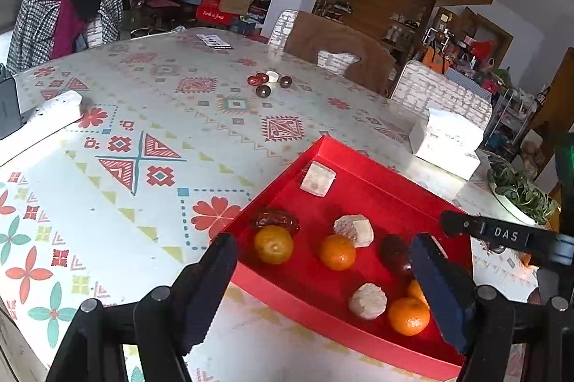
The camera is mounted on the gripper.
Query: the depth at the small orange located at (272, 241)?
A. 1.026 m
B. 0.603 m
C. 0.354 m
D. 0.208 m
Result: D
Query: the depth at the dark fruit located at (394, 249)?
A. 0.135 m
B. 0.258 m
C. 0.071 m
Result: B
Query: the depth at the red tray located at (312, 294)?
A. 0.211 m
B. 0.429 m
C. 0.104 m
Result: A
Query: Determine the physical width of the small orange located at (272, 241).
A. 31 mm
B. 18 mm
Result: A
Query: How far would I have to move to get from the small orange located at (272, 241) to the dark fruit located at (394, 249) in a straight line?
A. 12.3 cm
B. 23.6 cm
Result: A
